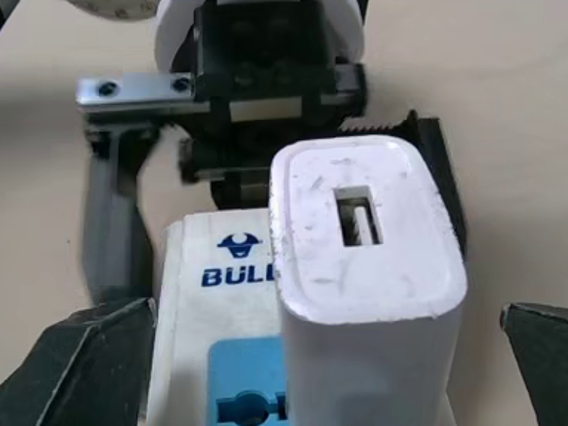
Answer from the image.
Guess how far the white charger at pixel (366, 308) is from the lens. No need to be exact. Relative to the camera, the white charger at pixel (366, 308) sits at a depth of 0.07 metres.
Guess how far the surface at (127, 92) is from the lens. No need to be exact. Relative to the camera, the surface at (127, 92) sits at a depth of 0.16 metres.
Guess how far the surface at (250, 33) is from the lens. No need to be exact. Relative to the camera, the surface at (250, 33) sits at a depth of 0.16 metres.
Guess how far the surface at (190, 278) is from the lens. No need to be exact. Relative to the camera, the surface at (190, 278) sits at a depth of 0.13 metres.
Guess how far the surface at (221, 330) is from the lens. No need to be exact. Relative to the camera, the surface at (221, 330) sits at a depth of 0.12 metres.
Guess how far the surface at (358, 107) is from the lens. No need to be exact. Relative to the camera, the surface at (358, 107) sits at a depth of 0.16 metres.
